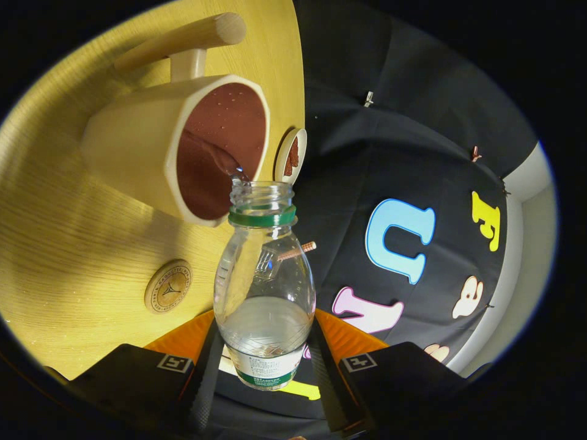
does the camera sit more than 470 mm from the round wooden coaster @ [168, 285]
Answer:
no
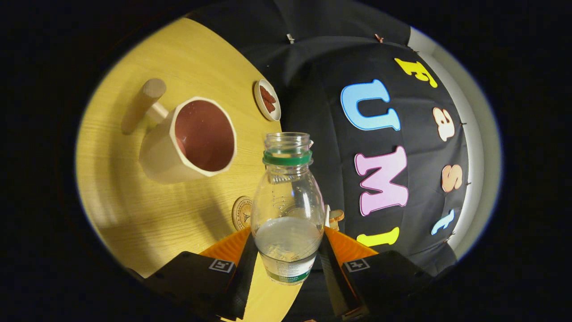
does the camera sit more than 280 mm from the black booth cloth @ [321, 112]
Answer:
yes
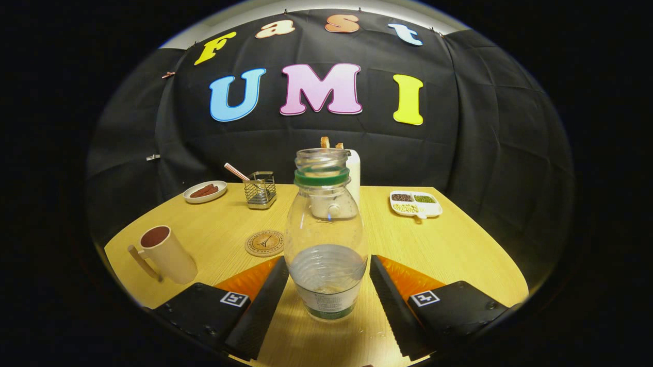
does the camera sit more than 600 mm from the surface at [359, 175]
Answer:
no
